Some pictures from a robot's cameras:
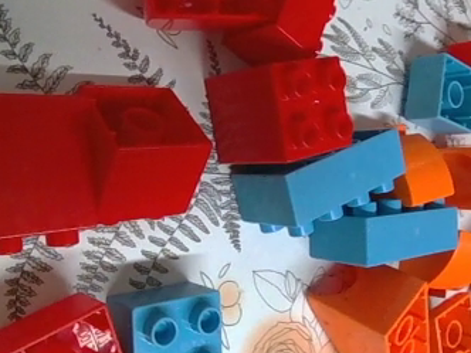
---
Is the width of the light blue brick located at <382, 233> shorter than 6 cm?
Yes
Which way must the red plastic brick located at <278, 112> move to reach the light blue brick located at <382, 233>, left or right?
Right
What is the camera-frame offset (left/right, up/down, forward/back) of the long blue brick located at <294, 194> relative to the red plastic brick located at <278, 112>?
Right by 0.6 cm, down by 2.6 cm, forward by 1.3 cm
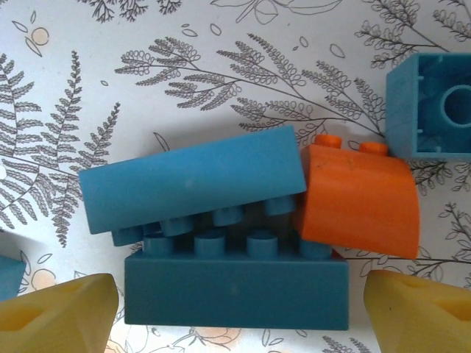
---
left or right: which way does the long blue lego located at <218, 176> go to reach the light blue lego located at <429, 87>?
Right
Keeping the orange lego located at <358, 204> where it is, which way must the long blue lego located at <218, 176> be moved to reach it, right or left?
Right
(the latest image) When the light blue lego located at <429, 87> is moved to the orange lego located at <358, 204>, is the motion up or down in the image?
Down
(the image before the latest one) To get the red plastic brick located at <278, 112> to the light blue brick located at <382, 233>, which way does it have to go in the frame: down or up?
Down
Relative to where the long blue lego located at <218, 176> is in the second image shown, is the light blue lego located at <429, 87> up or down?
Up
